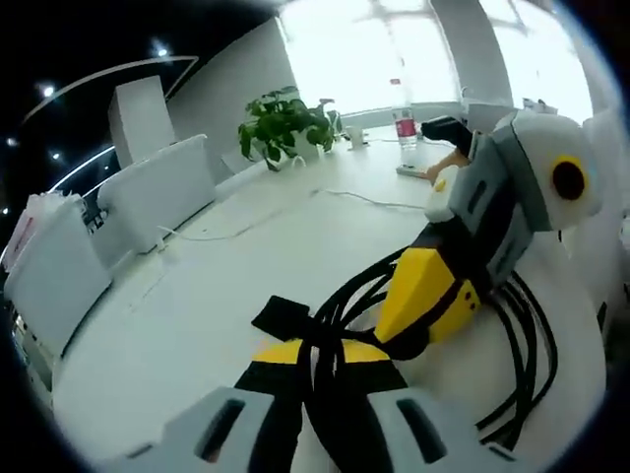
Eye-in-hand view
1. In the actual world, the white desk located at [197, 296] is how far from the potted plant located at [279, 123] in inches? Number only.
25.6
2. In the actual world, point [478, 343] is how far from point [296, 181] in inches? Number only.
20.3
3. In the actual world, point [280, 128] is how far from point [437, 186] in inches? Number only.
27.9
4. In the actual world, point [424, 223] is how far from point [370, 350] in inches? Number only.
7.1
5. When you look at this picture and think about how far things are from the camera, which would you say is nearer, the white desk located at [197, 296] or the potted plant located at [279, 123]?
white desk
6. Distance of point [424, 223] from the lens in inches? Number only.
8.7
